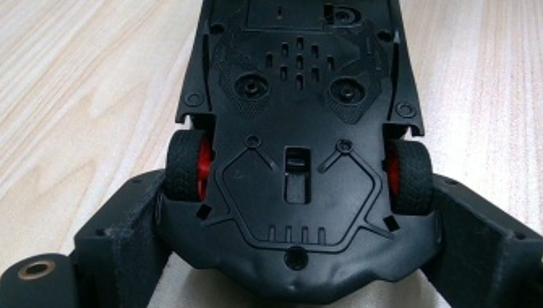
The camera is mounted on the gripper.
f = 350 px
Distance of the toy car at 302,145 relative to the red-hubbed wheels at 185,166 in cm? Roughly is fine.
3 cm
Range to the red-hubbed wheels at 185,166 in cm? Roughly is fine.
8 cm
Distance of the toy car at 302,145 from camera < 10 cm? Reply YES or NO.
YES
